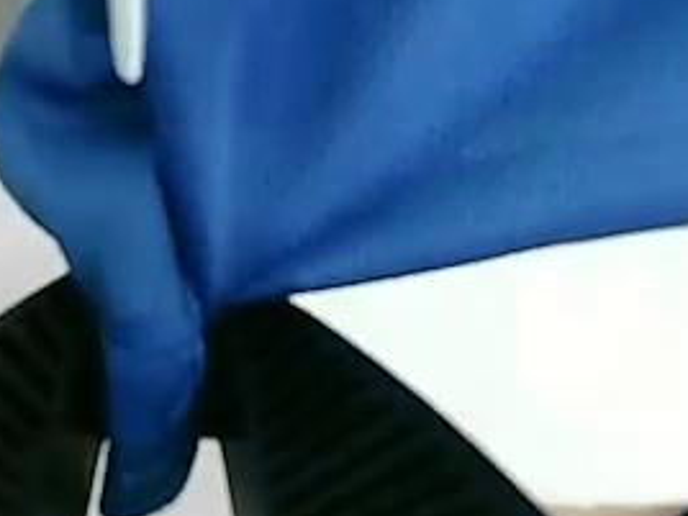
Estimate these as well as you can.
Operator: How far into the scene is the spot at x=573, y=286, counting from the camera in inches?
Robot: 7.0 in
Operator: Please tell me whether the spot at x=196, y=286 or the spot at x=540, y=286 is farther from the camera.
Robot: The spot at x=540, y=286
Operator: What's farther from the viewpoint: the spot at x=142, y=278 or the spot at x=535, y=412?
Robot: The spot at x=535, y=412
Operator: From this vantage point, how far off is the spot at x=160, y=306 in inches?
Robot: 4.6 in
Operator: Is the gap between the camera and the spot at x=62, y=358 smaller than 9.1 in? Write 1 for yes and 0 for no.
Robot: 1
